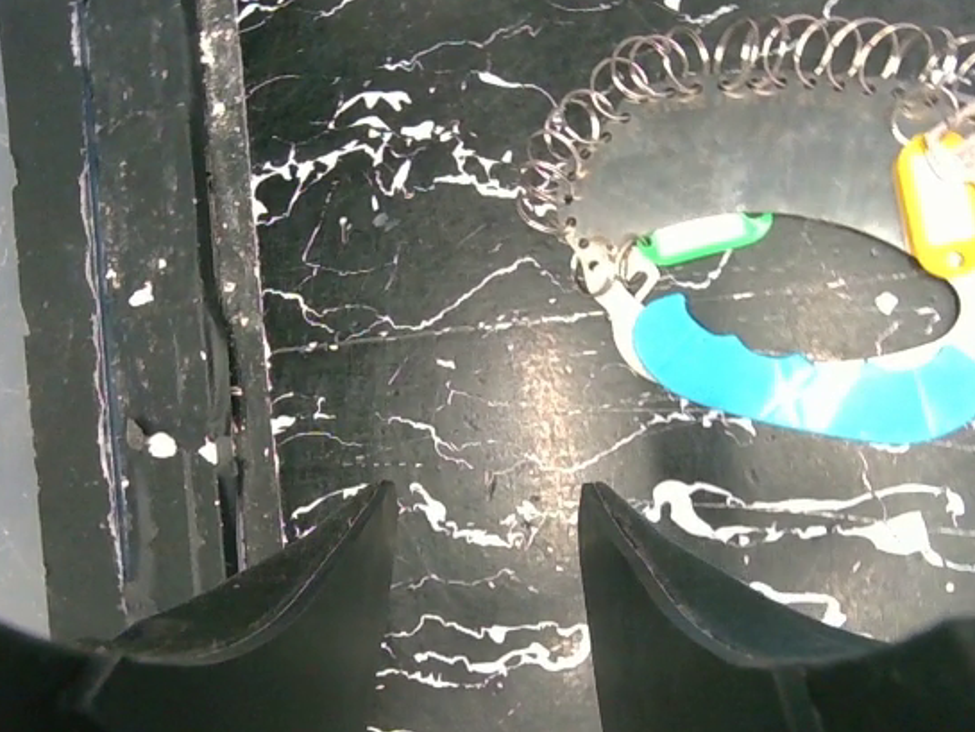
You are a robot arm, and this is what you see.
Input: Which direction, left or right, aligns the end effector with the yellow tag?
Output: right
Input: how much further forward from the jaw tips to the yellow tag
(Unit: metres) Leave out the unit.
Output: 0.114
